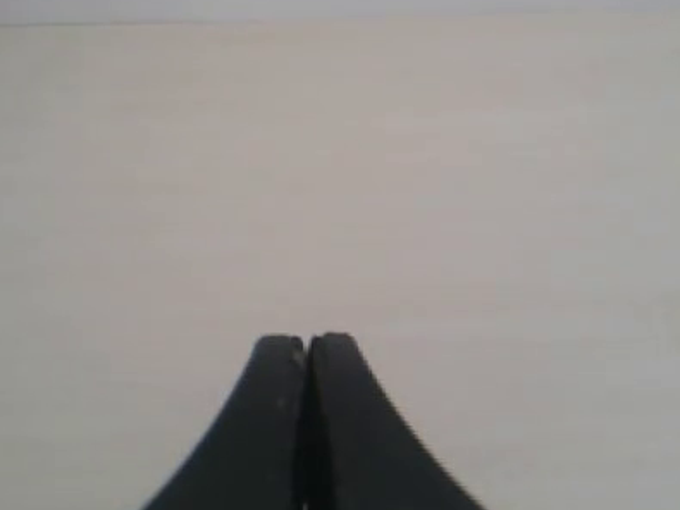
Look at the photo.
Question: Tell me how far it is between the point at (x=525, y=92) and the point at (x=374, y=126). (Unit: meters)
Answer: 0.117 m

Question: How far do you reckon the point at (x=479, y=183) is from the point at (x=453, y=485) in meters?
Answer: 0.410 m

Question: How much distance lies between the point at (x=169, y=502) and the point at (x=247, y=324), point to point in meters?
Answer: 0.309 m

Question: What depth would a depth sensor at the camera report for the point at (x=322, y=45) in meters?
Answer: 0.618 m

